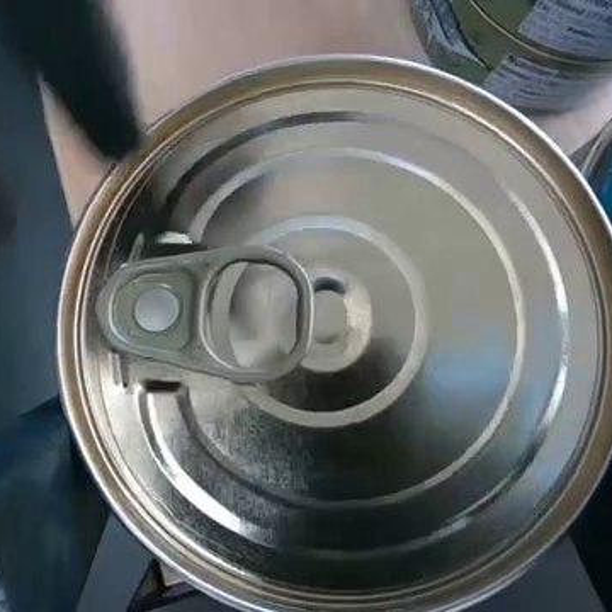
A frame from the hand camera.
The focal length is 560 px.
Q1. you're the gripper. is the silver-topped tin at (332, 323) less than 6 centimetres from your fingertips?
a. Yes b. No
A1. a

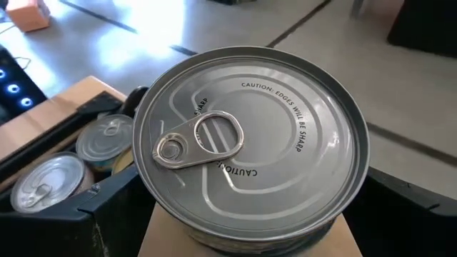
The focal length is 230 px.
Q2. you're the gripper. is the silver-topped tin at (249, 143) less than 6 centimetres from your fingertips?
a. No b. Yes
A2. b

